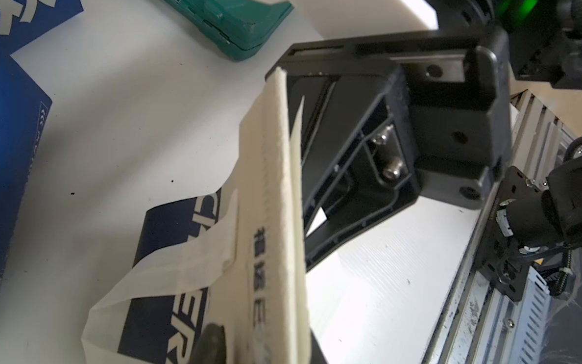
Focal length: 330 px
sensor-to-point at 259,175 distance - 0.093 meters
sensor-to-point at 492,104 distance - 0.128 meters
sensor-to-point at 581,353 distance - 0.478 meters
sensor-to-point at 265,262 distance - 0.082 meters
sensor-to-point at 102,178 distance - 0.304 meters
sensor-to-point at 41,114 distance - 0.262 meters
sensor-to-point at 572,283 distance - 0.519 meters
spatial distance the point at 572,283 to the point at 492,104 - 0.531 meters
